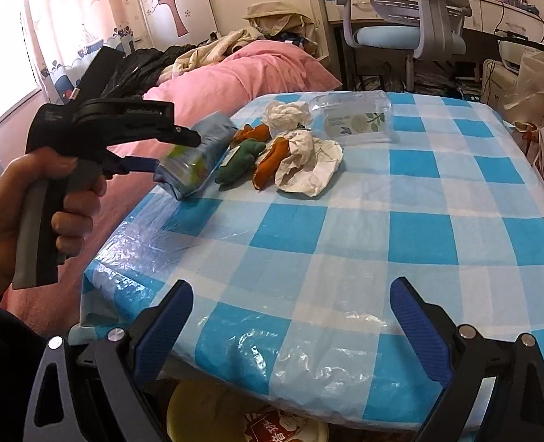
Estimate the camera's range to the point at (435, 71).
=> 1.105 meters
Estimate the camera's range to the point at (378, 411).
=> 0.093 meters
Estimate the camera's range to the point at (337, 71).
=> 1.166 meters
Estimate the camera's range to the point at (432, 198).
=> 0.191 meters
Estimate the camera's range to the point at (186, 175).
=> 0.234 meters
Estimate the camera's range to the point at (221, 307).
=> 0.167 meters
